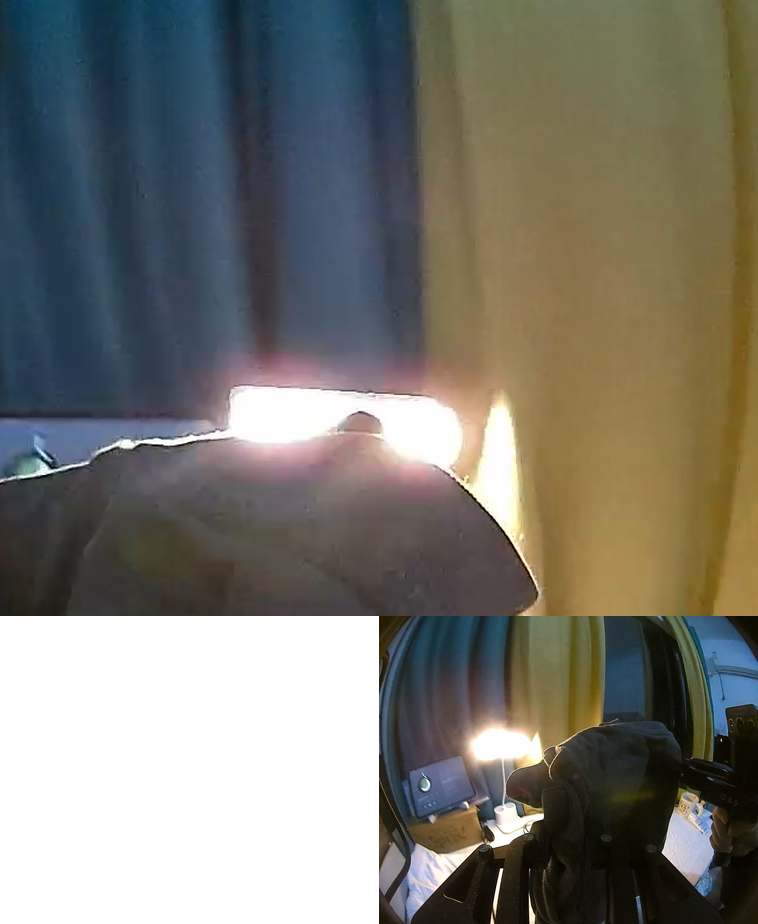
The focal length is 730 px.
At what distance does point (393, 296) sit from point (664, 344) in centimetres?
19.6

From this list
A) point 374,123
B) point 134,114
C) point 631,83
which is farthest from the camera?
point 134,114

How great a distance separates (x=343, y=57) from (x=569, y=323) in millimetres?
258

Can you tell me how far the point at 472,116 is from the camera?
0.462m

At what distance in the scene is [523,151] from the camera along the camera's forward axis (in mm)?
463

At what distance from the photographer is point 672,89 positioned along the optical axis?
1.522 feet

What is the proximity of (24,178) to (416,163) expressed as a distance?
1.420ft

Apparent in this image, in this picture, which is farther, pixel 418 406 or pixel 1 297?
pixel 1 297

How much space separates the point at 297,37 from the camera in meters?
0.550

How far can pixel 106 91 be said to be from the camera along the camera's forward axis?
0.682m

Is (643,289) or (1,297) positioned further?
(1,297)

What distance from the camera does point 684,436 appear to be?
0.477 meters

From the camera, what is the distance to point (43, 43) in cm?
67.2

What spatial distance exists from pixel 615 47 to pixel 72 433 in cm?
55.9

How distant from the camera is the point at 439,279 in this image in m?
0.503

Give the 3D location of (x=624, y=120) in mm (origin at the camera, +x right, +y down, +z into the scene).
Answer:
(167, -134, 465)

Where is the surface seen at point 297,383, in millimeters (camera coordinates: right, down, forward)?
(-63, 59, 559)

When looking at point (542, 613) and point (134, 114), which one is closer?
point (542, 613)

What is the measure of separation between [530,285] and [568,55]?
0.534 feet

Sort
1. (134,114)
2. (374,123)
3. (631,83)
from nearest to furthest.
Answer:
(631,83), (374,123), (134,114)

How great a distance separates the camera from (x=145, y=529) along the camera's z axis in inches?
4.57

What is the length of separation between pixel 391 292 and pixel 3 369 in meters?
0.456

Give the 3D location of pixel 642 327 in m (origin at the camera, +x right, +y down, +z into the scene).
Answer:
(0.179, 0.006, 0.473)
